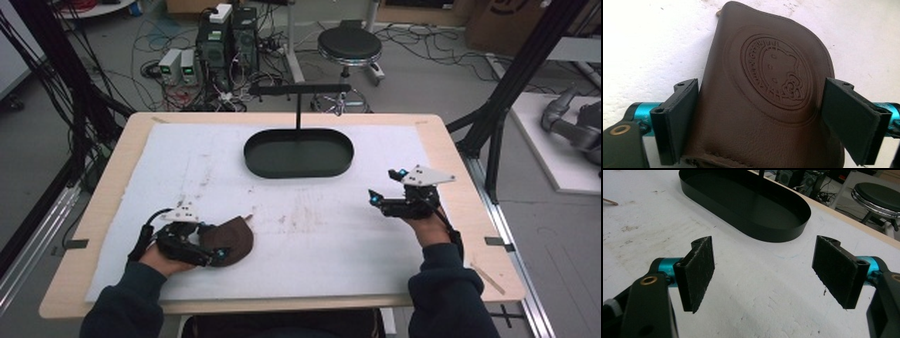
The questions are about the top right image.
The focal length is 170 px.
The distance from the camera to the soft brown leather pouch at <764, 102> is 9.3 cm.
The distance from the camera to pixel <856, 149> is 7.3 cm.
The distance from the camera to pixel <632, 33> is 12.0 cm.
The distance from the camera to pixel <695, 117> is 8.1 cm.
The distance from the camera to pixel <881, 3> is 25.8 cm.
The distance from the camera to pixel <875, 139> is 6.5 cm.
